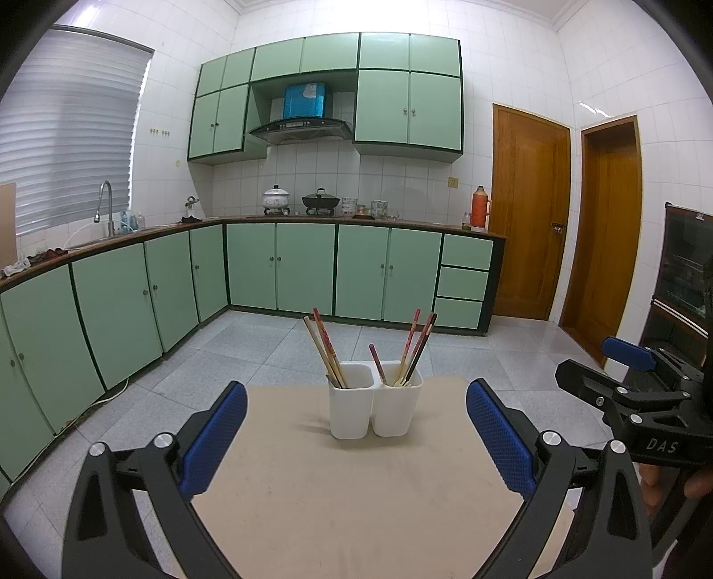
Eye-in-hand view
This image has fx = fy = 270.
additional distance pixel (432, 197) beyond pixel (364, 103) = 0.57 m
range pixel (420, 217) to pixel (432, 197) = 0.21 m
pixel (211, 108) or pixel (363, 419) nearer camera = pixel (363, 419)
